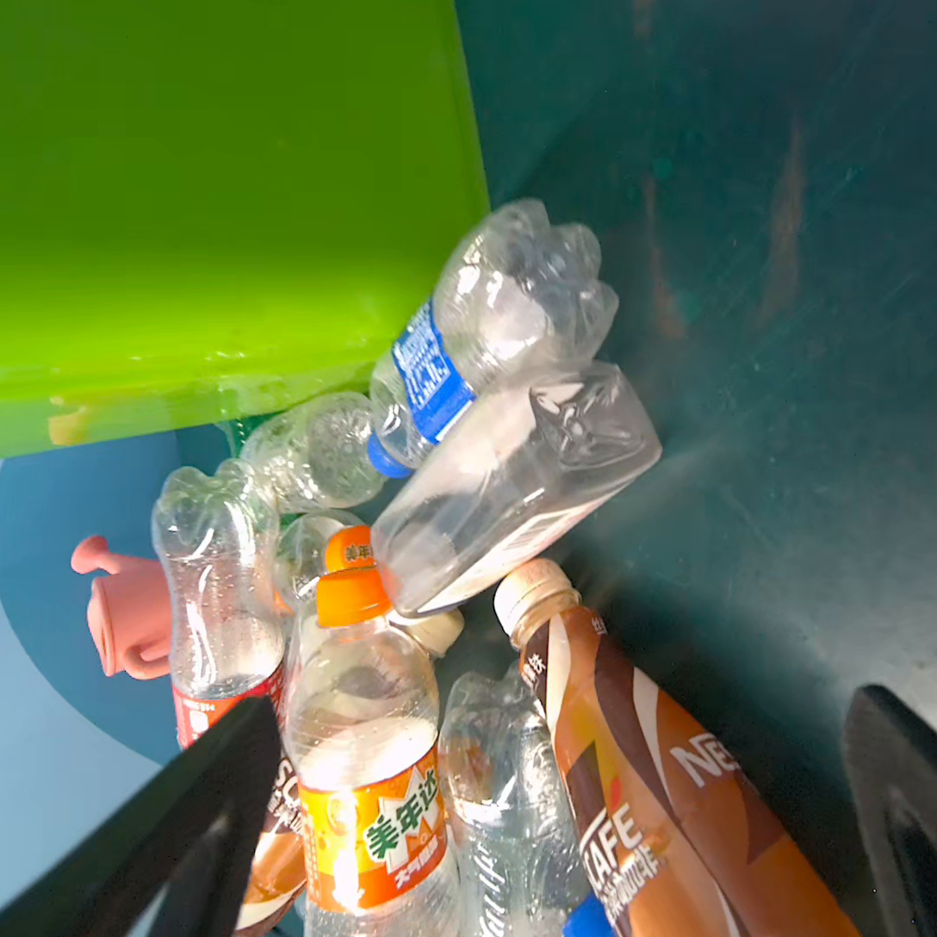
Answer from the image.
Determine the left-right offset of the brown coffee bottle near (652, 775) from the fingertips. (in metres)
Answer: 0.034 metres to the right
Before approaching the orange-labelled bottle near (371, 802), how far must I move horizontally and vertically to be lined up? (in metres)
Answer: 0.064 metres to the left, then 0.144 metres down
To center the gripper's aim on the brown coffee bottle near (652, 775), which vertical direction in the camera picture?
Answer: down
gripper pushed 0.2 metres where it points... still short of the orange-labelled bottle near (371, 802)? (yes/no)
Answer: no
